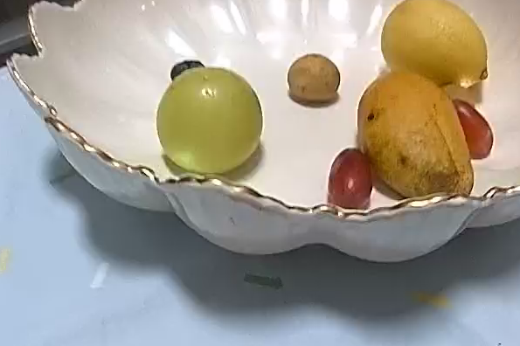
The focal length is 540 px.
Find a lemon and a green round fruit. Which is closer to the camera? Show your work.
Lemon: pixel (430, 36), depth ≈ 24.5 cm
Green round fruit: pixel (206, 114), depth ≈ 22.0 cm
Depths: 22.0 < 24.5
Closer to the camera: green round fruit
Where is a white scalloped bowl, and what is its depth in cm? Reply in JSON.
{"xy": [265, 0], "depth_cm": 33.2}
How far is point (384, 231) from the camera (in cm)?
15.1
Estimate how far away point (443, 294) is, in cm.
19.3
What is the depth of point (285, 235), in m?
0.165
